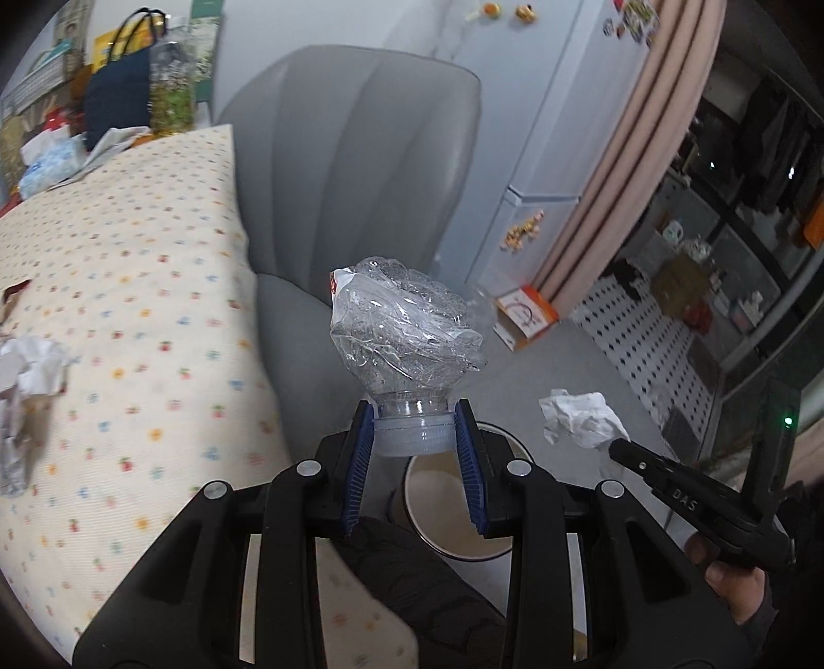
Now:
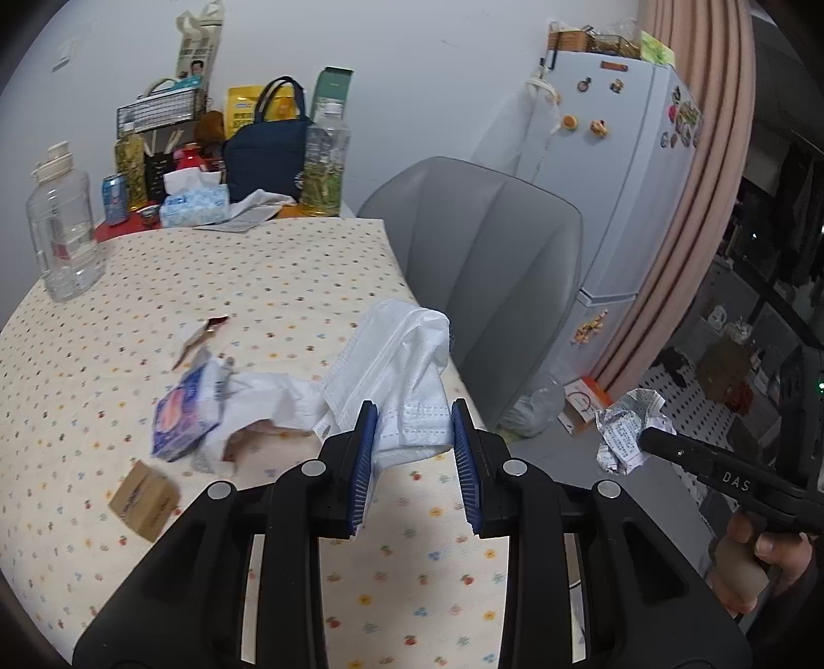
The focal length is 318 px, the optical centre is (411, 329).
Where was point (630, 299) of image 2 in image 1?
[570, 202]
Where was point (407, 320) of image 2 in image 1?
moved
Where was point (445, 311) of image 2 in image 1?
[318, 216]
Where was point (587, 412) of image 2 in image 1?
[528, 326]
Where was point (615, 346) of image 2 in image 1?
[556, 254]
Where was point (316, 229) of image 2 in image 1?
[153, 152]
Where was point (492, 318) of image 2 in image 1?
[367, 218]
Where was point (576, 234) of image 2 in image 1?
[469, 100]
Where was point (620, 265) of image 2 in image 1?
[556, 162]
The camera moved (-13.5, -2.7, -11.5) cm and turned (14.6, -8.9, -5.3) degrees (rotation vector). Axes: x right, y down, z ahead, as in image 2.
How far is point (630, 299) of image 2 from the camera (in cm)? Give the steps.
Same point in image 1: (570, 202)
Lens distortion: too large to triangulate
Depth ≈ 109.5 cm
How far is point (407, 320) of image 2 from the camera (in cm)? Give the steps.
Same point in image 1: it moved, so can't triangulate
Depth ≈ 14.5 cm
